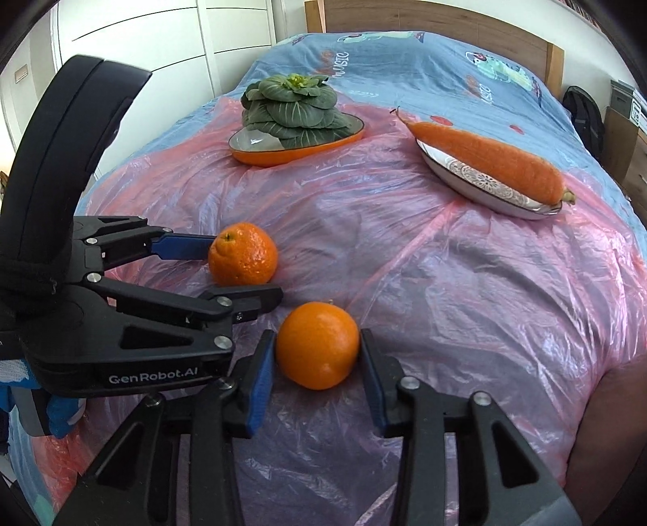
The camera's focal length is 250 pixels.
[request] Between the point at (436, 399) and the point at (265, 196), how far is it in mm? Leave out the unit.
[reply] 183
[request] From where this photo was taken, how far away is the point at (435, 342) in mm? Leave out the unit.
[reply] 107
[request] Could you estimate how far the point at (436, 399) is from the camera in mm? Leave out the unit.
[reply] 64
